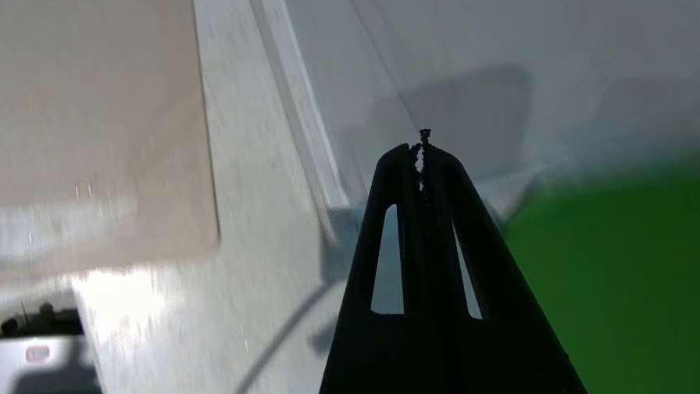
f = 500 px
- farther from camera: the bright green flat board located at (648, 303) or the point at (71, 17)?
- the bright green flat board located at (648, 303)
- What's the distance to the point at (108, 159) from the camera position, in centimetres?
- I'd estimate 33.5cm.
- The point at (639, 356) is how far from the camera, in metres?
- Around 0.410m.
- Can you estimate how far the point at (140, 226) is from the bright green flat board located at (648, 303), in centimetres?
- About 40.8cm apart.
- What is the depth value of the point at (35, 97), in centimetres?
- That's 32.7cm.
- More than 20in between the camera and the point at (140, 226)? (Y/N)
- N
